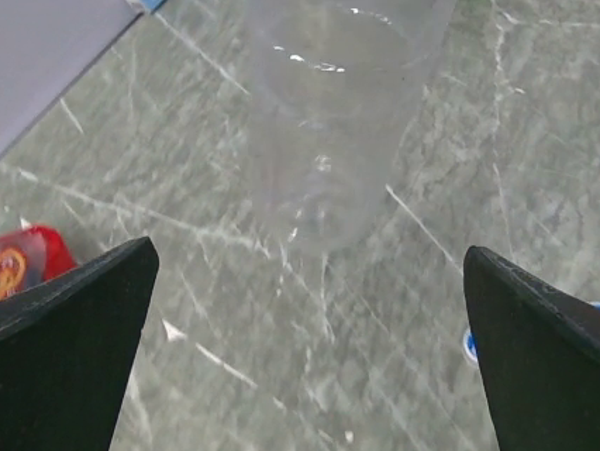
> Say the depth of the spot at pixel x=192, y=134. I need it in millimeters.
approx. 540 millimeters
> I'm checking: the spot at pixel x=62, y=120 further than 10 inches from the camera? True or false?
true
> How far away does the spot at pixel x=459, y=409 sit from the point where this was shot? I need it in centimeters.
approx. 38.0 centimeters
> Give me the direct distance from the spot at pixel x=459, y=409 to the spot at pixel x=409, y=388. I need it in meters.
approx. 0.037 meters
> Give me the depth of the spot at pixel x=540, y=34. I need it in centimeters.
approx. 50.8 centimeters
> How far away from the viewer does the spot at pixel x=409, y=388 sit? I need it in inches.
approx. 15.5 inches
